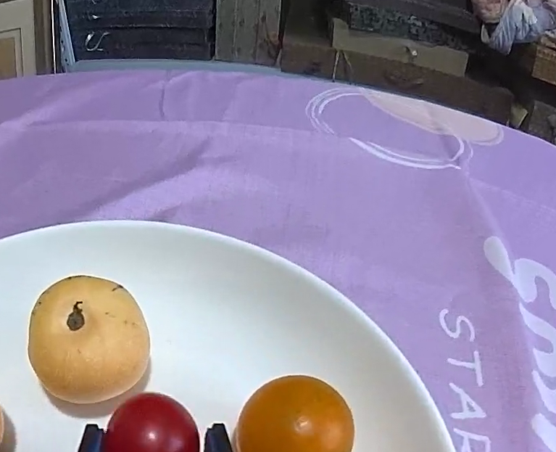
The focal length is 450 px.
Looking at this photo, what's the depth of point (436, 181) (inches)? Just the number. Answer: 12.8
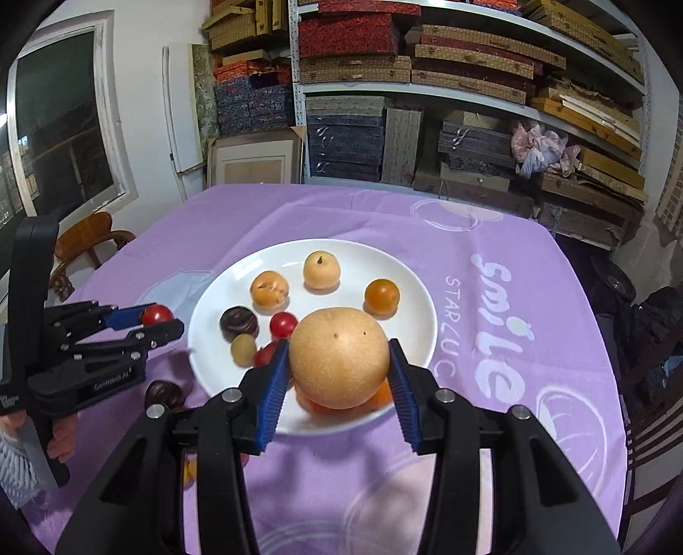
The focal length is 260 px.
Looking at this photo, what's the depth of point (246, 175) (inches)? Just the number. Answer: 52.4
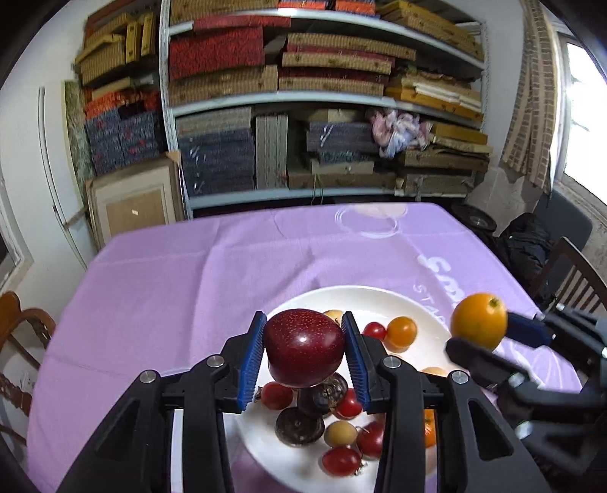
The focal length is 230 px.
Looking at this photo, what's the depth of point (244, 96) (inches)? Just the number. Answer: 34.6
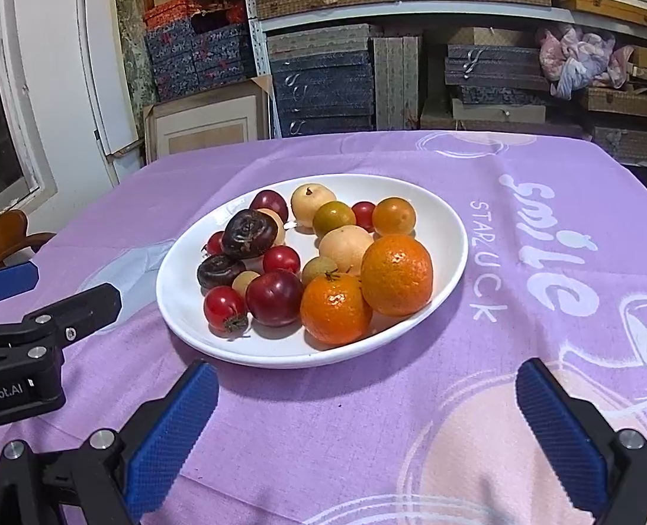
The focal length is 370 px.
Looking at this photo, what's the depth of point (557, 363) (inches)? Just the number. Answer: 7.2
